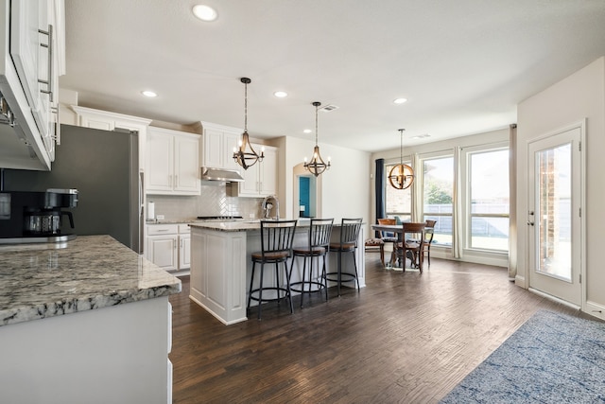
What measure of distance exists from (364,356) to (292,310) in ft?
3.61

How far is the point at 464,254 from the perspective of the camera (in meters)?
6.36

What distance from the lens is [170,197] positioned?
17.4 ft

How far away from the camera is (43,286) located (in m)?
0.84

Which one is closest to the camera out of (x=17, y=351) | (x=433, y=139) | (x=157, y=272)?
(x=17, y=351)

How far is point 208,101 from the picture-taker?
4312mm

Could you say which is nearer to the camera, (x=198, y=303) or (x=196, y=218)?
(x=198, y=303)

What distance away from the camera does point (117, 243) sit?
6.20ft

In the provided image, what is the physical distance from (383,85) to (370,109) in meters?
0.91

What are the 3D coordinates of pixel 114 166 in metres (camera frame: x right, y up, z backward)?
(-1.72, 0.33, -2.75)

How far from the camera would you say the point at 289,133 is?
618 cm

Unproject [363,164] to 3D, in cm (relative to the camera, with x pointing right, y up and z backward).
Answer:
(163, 101, -802)

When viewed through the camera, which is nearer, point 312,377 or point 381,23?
point 312,377

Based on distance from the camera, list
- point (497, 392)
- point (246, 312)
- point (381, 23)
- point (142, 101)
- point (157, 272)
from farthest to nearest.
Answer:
point (142, 101) → point (246, 312) → point (381, 23) → point (497, 392) → point (157, 272)

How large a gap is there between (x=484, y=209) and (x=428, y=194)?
121 cm

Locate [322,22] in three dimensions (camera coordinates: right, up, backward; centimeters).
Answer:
(17, 148, -247)

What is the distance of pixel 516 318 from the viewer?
3.11 m

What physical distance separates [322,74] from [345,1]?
1.20 meters

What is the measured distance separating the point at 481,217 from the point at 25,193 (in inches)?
275

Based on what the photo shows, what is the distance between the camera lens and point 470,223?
635 cm

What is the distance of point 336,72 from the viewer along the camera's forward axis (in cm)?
337

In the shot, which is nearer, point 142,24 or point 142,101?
point 142,24

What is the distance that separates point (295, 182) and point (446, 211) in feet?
11.3
